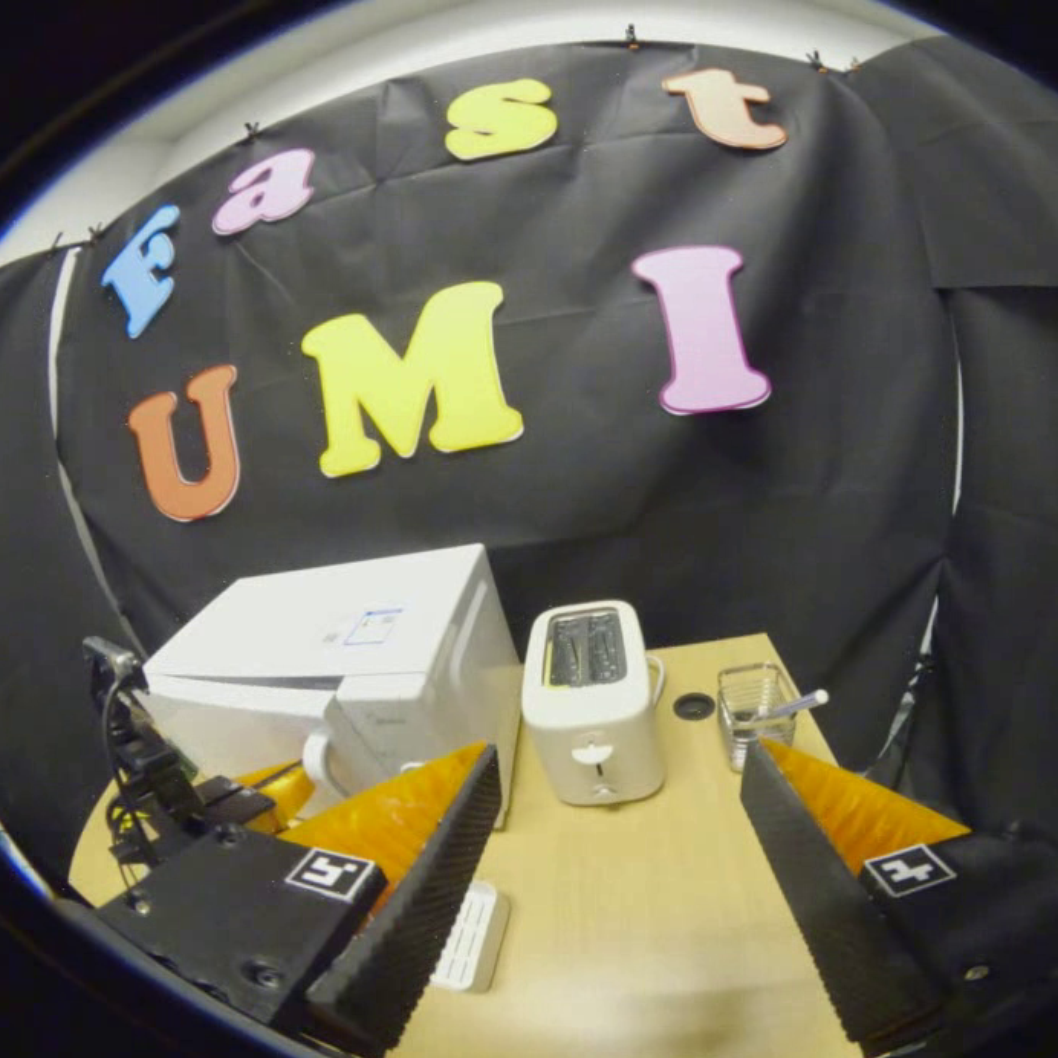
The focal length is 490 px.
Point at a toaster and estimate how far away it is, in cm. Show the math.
Position in the image: (592, 690)
Opposite edges: (521, 704), (654, 702)
Apparent size = sqrt((654 - 521)^2 + (704 - 702)^2) = 133 px
Real size: about 12.5 cm
Distance = focal length * real size / apparent size = 490 * 12.5 / 133 = 46.1 cm
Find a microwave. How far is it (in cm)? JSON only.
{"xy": [341, 667], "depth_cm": 37.4}
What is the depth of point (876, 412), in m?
0.725
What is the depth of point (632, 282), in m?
0.653
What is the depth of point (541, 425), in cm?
73.5
